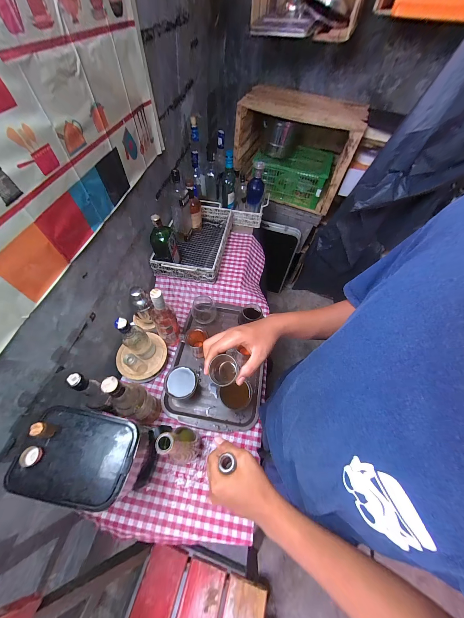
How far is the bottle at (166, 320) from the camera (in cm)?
65.7
